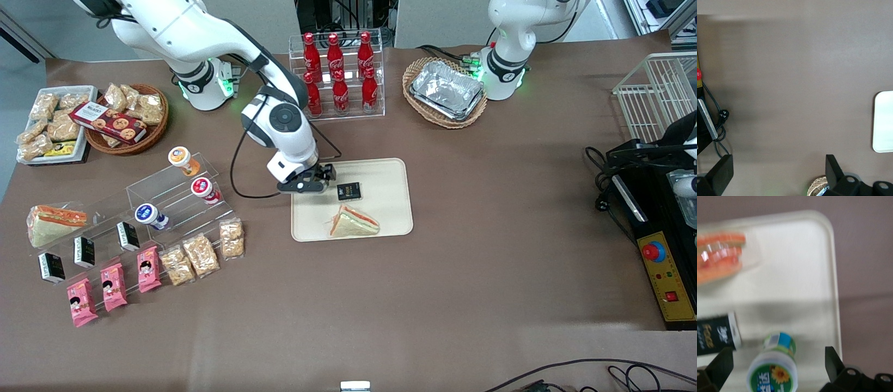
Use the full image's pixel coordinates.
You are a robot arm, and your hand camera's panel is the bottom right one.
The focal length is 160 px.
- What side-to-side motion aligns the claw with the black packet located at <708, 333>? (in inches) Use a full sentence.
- The left-right offset of the black packet located at <708, 333> with respect to the end effector is 4.0 inches to the left.
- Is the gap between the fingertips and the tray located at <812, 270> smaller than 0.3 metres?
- yes
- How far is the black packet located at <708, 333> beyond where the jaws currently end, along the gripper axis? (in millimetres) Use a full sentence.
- Measured along the approach axis, the fingertips are short of the black packet located at <708, 333> by 58 millimetres.
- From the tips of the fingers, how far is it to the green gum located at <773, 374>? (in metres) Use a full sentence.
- The gap from the gripper tips to the green gum located at <773, 374> is around 0.028 metres.
